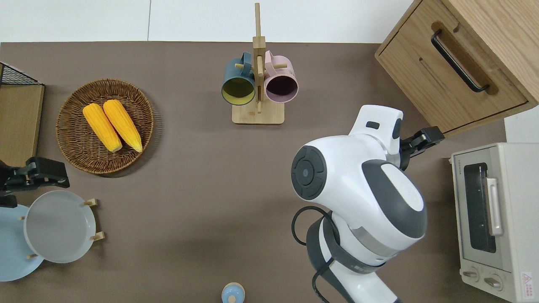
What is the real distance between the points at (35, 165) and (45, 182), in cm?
5.0
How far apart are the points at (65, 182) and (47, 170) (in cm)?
7.1
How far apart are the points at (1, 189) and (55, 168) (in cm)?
8.1
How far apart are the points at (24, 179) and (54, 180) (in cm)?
4.4
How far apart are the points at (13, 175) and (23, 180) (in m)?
0.020
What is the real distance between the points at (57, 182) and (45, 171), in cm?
6.2
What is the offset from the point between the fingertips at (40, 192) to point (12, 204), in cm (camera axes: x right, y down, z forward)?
-3.7, 1.9, -1.4
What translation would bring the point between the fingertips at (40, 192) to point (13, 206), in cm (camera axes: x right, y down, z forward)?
-3.5, 2.3, -1.5
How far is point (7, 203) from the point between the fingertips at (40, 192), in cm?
4.7
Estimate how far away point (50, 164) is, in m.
0.454
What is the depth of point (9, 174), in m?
0.411
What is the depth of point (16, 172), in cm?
42.7
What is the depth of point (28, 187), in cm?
44.7
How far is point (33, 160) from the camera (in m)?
0.429
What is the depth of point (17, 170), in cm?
42.8
